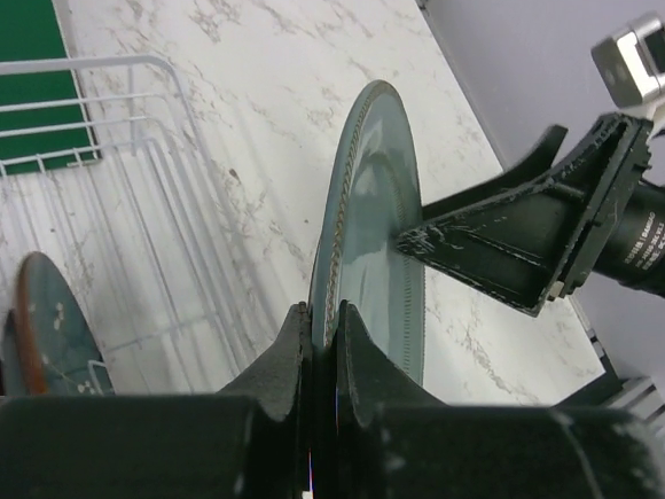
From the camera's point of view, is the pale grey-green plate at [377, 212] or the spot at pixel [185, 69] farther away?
spot at pixel [185, 69]
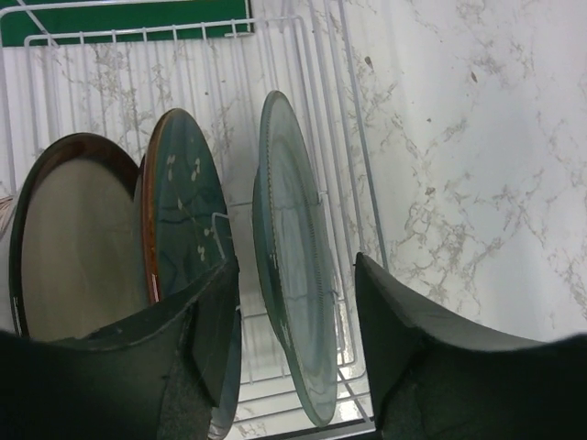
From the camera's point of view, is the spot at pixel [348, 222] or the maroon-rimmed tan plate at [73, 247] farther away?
spot at pixel [348, 222]
